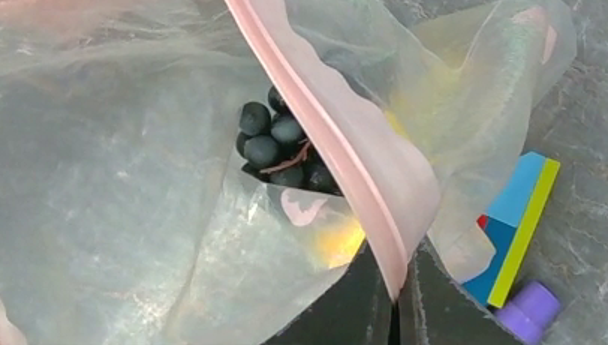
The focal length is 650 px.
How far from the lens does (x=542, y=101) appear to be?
41.4 centimetres

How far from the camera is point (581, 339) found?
0.393 meters

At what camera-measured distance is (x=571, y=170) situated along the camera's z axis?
1.332 feet

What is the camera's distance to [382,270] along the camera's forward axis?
4.33 inches

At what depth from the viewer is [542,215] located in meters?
0.407

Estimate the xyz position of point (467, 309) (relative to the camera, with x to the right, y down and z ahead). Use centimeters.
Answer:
(2.4, 2.0, 9.2)

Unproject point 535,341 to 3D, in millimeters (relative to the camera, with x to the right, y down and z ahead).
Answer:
(141, 103, 380)

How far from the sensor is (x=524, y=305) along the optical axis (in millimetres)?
379

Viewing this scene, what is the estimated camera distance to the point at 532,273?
40.4 cm

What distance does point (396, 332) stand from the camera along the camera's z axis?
0.306 feet

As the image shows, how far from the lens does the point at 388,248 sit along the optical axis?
11.4 cm
